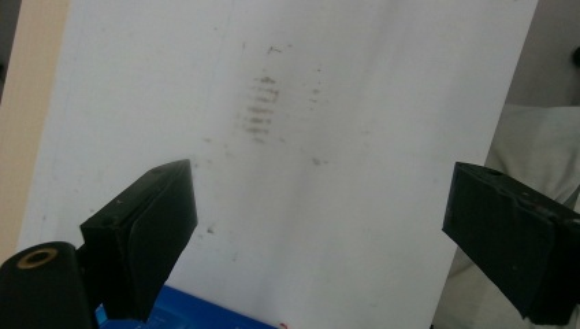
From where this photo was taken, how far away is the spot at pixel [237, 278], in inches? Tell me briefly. Roughly 13 inches.
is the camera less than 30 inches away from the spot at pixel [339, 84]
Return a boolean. True
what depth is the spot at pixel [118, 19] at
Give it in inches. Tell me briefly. Approximately 14 inches.
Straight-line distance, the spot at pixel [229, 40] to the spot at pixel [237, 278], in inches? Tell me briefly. Around 11 inches, point to point.
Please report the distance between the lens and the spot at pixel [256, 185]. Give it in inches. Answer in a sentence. The camera is 13 inches from the spot at pixel [256, 185].
